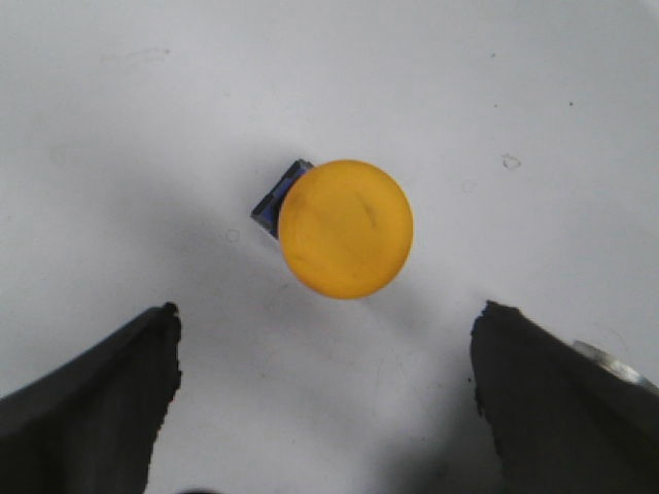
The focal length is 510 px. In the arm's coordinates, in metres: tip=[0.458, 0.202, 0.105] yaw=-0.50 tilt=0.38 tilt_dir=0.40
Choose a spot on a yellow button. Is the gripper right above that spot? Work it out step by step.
Yellow button: at (346, 226)
Going straight down, the gripper lands at: (266, 290)
Error right in the picture ≈ 0.010 m
Error up in the picture ≈ 0.032 m
Picture right, in the arm's axes = (cos(yaw), sin(yaw)) = (cos(-0.50), sin(-0.50)) = (0.878, -0.479)
Picture up, in the arm's axes = (-sin(yaw), cos(yaw)) = (0.479, 0.878)
Move = error right · picture right + error up · picture up = 0.010 · (0.878, -0.479) + 0.032 · (0.479, 0.878) = (0.024, 0.023) m
Target = tip + move = (0.458, 0.202) + (0.024, 0.023) = (0.482, 0.225) m
Length of the move = √(0.024² + 0.023²) = 0.033 m
Lined up (within 0.02 m)? 0.033 ≥ 0.02, so no
